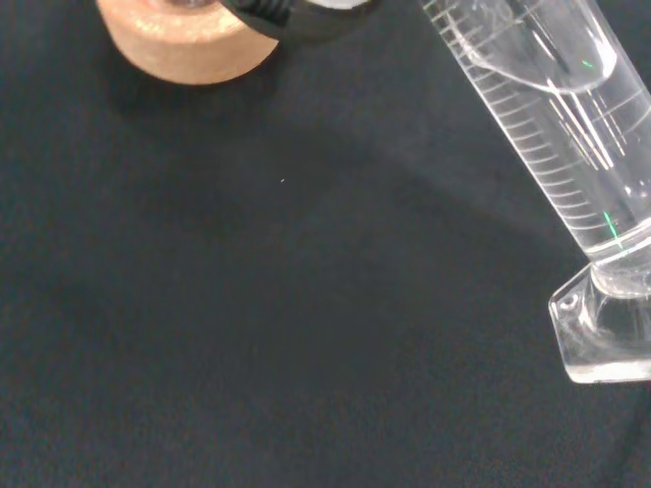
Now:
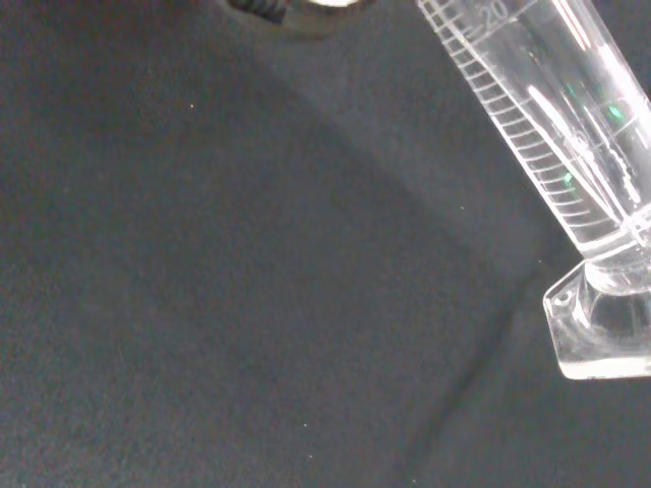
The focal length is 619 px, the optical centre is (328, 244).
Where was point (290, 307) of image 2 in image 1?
[413, 363]
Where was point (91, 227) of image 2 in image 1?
[201, 309]
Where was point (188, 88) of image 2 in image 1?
[276, 165]
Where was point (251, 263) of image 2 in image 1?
[364, 322]
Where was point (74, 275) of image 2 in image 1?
[191, 358]
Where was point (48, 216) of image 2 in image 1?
[161, 304]
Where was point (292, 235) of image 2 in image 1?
[401, 287]
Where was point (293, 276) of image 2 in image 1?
[410, 329]
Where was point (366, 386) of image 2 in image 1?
[519, 444]
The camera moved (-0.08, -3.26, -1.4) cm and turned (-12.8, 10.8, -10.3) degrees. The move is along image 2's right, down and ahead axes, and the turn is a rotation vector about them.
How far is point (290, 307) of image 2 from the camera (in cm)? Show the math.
Same point in image 1: (413, 363)
Lens distortion: small
Corrected for the turn = (413, 363) rotated by (12.8, -10.8, 10.3) degrees = (286, 226)
Disparity in y = 226 - 307 = -81 px
Pixels from centre = 226 - 244 = -18 px
Depth = (focal length × move down - pixels from centre × move ahead) / disparity = (619 × (-3.26) - (-18) × (-1.4)) / (-81) = (-2017.94 - 25.2) / (-81) = -2043.14 / (-81) = 25.2 cm
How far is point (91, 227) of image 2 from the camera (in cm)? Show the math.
Same point in image 1: (201, 309)
Lens distortion: small
Corrected for the turn = (201, 309) rotated by (12.8, -10.8, 10.3) degrees = (74, 134)
Disparity in y = 134 - 227 = -93 px
Pixels from centre = 134 - 244 = -110 px
Depth = (focal length × move down - pixels from centre × move ahead) / disparity = (619 × (-3.26) - (-110) × (-1.4)) / (-93) = (-2017.94 - 154) / (-93) = -2171.94 / (-93) = 23.4 cm
